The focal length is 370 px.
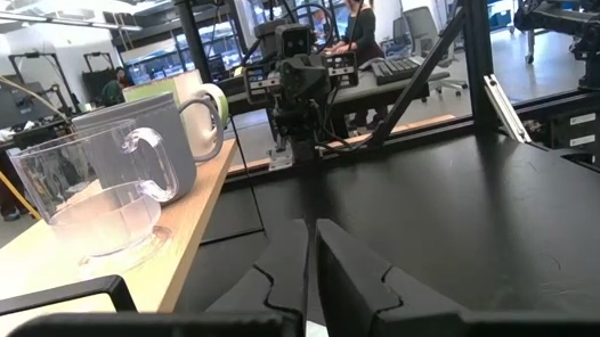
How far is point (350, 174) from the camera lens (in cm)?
68.8

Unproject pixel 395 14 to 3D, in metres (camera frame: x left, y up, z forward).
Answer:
(-1.086, 1.779, 4.335)

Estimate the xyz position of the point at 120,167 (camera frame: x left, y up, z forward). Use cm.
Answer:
(10.8, 0.0, 21.4)

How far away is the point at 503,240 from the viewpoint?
40.1 centimetres

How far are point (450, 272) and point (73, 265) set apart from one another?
13.14 inches

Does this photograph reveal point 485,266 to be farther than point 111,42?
No

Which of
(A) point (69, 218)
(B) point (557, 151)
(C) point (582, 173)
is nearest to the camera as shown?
(A) point (69, 218)

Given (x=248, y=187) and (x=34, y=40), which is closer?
(x=248, y=187)

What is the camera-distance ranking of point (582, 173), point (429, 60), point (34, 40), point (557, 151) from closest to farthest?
point (582, 173) → point (557, 151) → point (429, 60) → point (34, 40)

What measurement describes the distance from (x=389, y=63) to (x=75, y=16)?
4625 millimetres

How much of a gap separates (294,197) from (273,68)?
0.220 meters

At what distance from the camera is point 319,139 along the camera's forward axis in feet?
2.696

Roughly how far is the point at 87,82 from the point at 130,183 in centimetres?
522.9

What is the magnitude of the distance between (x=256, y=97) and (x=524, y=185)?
1.320ft

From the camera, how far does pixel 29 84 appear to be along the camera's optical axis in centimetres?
429.2

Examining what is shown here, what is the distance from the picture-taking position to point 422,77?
2.447 ft

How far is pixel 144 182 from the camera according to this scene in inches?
8.58

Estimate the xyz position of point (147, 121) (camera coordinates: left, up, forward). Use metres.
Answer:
(0.122, 0.038, 0.288)

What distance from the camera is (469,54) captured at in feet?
2.379

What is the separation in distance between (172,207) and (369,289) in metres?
0.276

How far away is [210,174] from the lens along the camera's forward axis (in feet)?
1.271

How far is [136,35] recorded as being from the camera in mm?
4647
